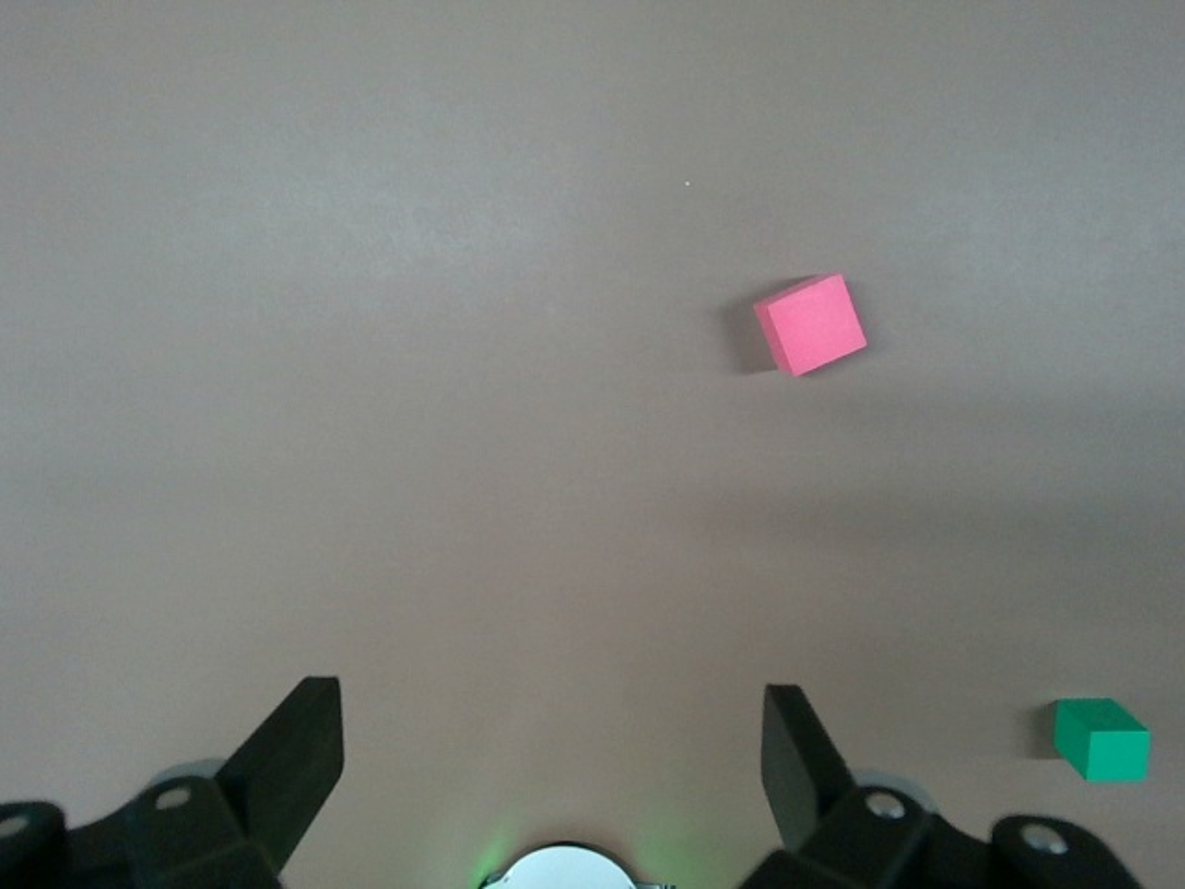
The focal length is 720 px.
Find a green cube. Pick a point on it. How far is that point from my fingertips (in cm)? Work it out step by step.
Where the fingertips would meet: pixel (553, 723), depth ≈ 16.4 cm
Green cube: pixel (1104, 741), depth ≈ 61.3 cm
Forward = object depth − fingertip depth = 61.3 − 16.4 = 44.9 cm
Right of the fingertips ≈ 44.7 cm
Down from the fingertips ≈ 18.7 cm
Distance = √(forward² + right² + down²) = √(44.9² + 44.7² + 18.7²) = 66.1 cm
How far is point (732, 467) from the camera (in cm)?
62.8
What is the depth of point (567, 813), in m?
0.71
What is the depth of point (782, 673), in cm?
66.7
